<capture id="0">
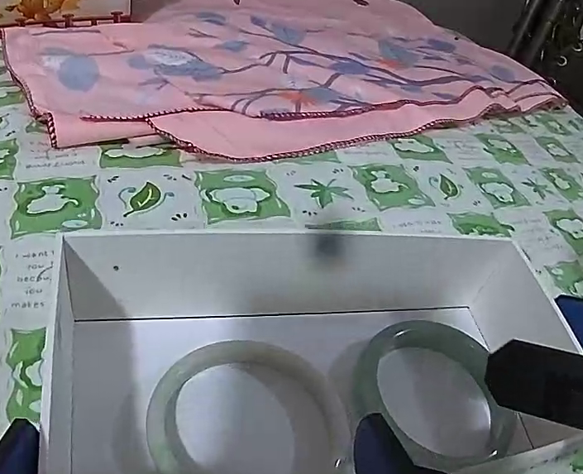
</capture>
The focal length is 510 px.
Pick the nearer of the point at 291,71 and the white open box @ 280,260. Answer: white open box @ 280,260
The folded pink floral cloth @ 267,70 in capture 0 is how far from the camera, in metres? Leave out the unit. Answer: 0.380
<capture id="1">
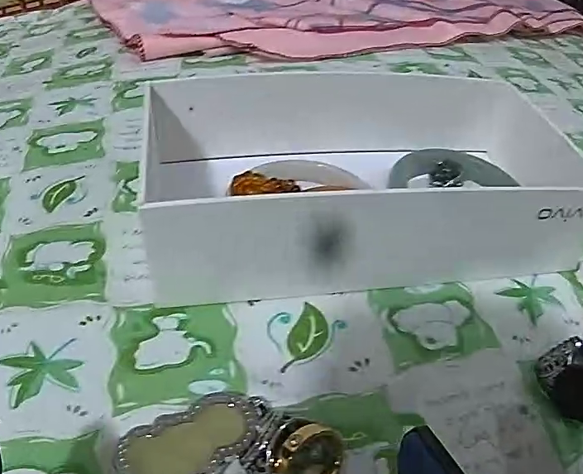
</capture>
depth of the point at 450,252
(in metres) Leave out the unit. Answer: 0.185
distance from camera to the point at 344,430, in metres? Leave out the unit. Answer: 0.146
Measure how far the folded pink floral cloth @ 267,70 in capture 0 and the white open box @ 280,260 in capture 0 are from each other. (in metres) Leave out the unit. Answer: 0.236
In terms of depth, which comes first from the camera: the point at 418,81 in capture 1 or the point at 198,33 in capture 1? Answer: point at 418,81 in capture 1
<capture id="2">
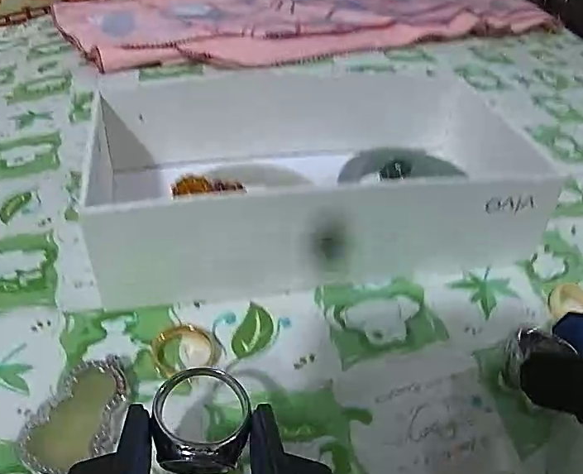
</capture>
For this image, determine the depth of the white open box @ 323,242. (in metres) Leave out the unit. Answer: 0.178
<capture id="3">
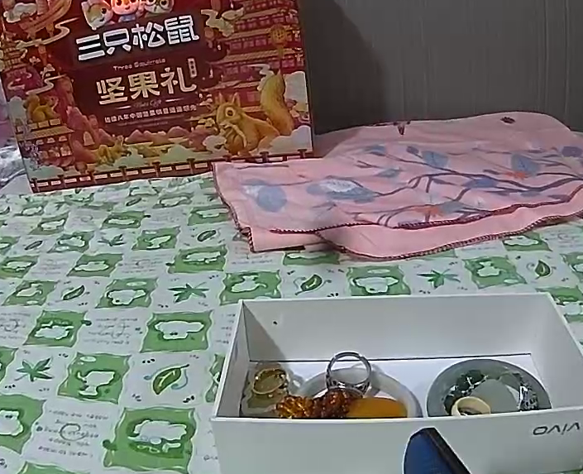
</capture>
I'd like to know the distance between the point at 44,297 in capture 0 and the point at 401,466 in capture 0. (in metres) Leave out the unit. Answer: 0.155
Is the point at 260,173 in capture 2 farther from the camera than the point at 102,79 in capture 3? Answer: no
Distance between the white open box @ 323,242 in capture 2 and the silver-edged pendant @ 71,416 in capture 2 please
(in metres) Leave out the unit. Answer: 0.102
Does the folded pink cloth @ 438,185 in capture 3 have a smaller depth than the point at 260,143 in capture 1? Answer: no
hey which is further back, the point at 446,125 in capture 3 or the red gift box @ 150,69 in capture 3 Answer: point at 446,125 in capture 3
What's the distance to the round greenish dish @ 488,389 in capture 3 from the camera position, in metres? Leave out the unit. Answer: 0.260
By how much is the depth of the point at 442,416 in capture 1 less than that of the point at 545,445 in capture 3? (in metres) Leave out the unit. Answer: 0.051
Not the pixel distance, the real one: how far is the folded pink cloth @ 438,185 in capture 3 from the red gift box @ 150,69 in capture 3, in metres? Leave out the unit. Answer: 0.359
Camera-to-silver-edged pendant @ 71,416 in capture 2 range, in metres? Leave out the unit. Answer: 0.139
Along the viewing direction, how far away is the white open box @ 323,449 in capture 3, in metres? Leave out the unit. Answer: 0.206
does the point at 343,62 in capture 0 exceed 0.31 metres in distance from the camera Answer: yes
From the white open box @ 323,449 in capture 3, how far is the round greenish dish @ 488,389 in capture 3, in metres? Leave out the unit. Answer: 0.111
